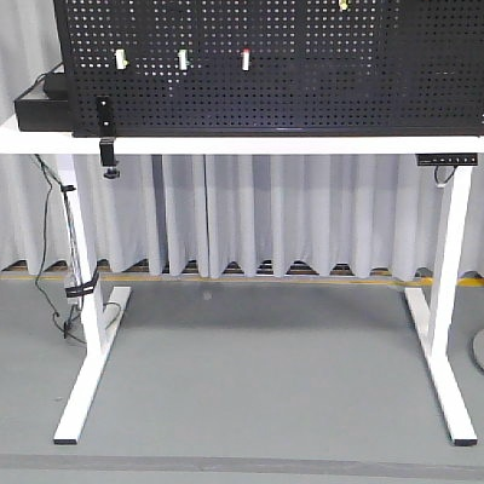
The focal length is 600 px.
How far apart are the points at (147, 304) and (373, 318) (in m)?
0.81
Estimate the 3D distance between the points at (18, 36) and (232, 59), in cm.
110.1
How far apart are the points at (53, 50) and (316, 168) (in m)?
0.95
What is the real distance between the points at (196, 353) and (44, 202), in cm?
82.6
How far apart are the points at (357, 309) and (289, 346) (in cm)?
32.1
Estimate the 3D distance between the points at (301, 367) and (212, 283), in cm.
51.3
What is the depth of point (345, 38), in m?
1.19
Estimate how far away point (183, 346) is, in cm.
193.2
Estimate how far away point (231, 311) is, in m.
2.12
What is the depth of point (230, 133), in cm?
128.6
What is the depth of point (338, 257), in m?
2.23
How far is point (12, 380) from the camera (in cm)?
182.9
